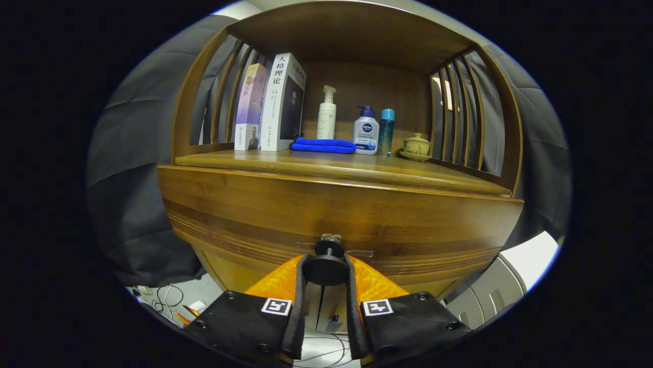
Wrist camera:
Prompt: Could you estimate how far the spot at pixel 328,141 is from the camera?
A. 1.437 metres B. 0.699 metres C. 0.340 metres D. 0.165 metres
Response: C.

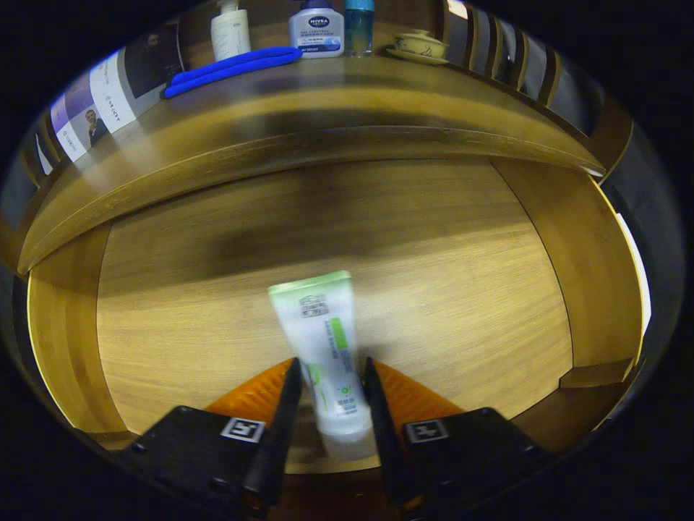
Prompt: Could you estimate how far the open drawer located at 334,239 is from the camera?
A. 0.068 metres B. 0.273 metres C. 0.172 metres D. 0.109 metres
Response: C.

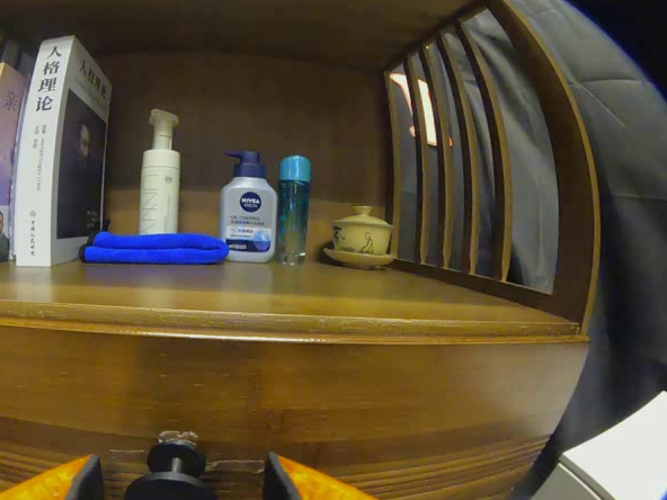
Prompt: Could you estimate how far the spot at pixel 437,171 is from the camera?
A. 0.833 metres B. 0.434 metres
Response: B.

